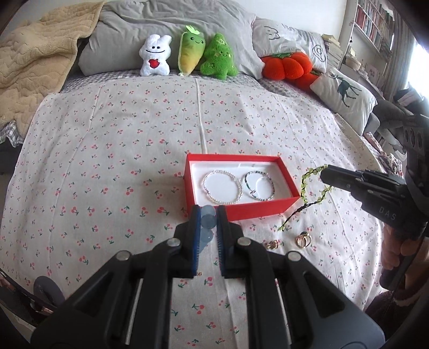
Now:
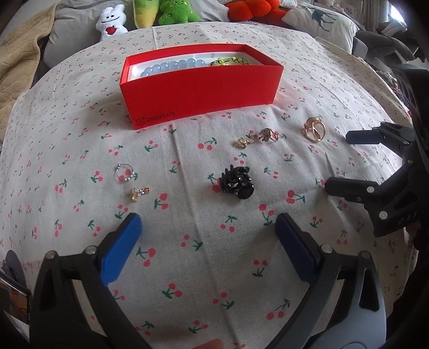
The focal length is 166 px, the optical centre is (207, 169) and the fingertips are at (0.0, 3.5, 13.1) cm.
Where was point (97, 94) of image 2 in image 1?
[147, 163]
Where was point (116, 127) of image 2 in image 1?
[175, 219]
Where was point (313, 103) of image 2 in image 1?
[312, 213]
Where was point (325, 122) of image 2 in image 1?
[314, 232]
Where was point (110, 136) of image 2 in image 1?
[172, 228]
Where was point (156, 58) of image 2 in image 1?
[210, 161]
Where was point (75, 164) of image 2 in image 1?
[142, 244]
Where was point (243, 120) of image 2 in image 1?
[261, 232]
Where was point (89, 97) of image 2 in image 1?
[138, 162]
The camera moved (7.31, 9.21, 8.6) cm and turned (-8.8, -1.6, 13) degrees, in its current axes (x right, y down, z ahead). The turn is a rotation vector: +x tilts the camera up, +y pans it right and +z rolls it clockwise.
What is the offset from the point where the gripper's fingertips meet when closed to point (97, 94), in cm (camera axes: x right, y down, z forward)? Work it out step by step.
Match in image 1: (147, 163)
Lens distortion: too large to triangulate
Depth ≈ 20.6 cm
Right of the camera ≈ -18.1 cm
Down from the camera ≈ -12.3 cm
Offset = (right, down, depth) - fingertips = (-18.1, -12.3, 20.6) - (0.0, 3.5, 13.1) = (-18.1, -15.8, 7.5) cm
Between the fingers? no
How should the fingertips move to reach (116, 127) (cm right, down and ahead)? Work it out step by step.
Match in image 1: (175, 219)
Lens distortion: too large to triangulate
Depth ≈ 15.9 cm
Right of the camera ≈ -10.0 cm
Down from the camera ≈ -4.7 cm
Offset = (right, down, depth) - fingertips = (-10.0, -4.7, 15.9) - (0.0, 3.5, 13.1) = (-10.0, -8.2, 2.8) cm
Between the fingers? no
